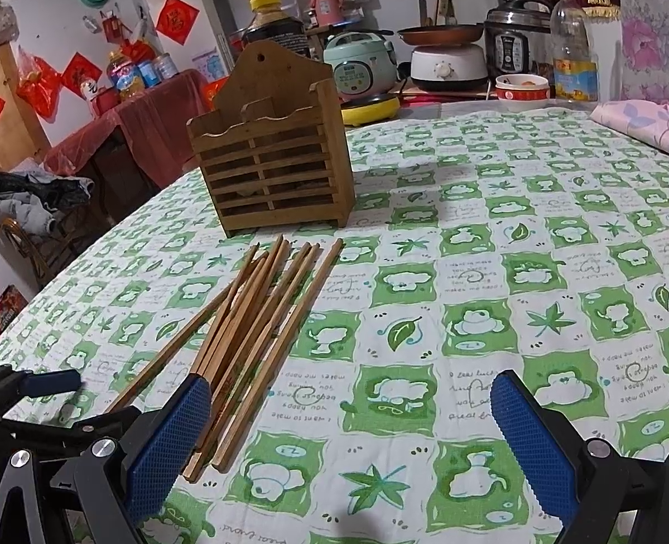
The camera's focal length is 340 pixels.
Query: What's the distance from my viewpoint to the point at (321, 418)? Measure in m.
Result: 0.168 m.
Query: Give the range difference of the point at (169, 37) relative to the point at (592, 237). Measure in m.
Result: 1.738 m.
Query: whether the point at (246, 514) is farther from the viewer than the point at (221, 248)
Reply YES or NO.
Result: NO.
Query: What depth would a depth sensor at the camera report for the point at (148, 171)? Measure in m.
Result: 1.631 m.
Query: I need the actual distance from the point at (148, 171) to the point at (592, 237), not the on-screen one. Measure in m.
Result: 1.943 m.
Query: What is the Euclidean distance between the point at (169, 37) and the point at (77, 119)? Measure in m.
Result: 0.940 m.
